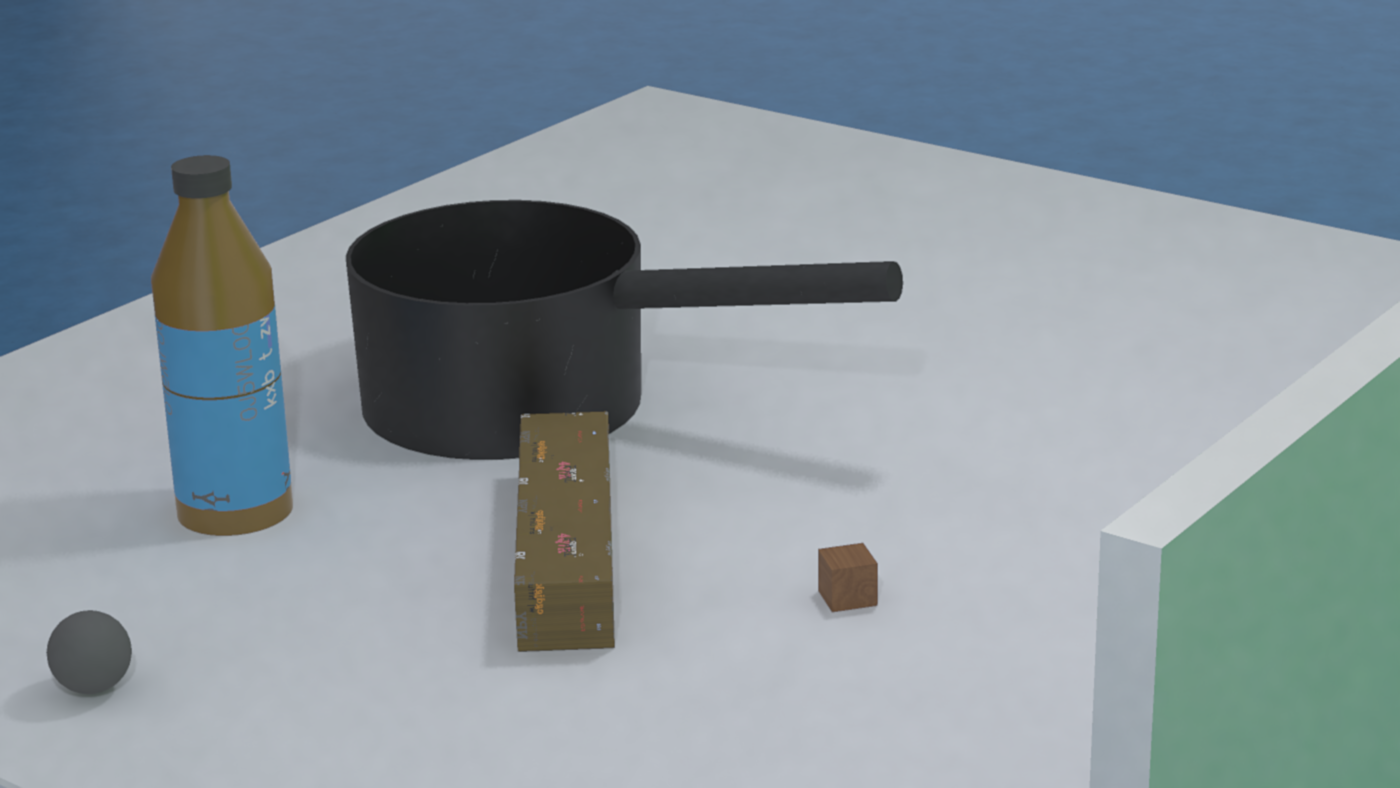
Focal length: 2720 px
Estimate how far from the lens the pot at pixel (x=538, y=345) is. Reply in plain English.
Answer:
Depth: 1.51 m.
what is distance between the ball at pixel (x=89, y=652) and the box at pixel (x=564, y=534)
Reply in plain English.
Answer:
About 0.24 m apart.
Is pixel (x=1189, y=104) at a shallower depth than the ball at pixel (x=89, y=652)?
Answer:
nope
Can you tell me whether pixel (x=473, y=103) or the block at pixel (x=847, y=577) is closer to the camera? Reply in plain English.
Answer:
Going with the block at pixel (x=847, y=577).
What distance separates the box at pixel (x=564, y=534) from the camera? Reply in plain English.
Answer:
Its depth is about 1.36 m.
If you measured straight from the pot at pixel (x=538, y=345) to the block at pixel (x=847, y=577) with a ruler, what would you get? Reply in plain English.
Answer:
I'd say 0.25 m.
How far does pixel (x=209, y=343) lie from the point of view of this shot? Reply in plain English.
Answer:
About 1.41 m from the camera.
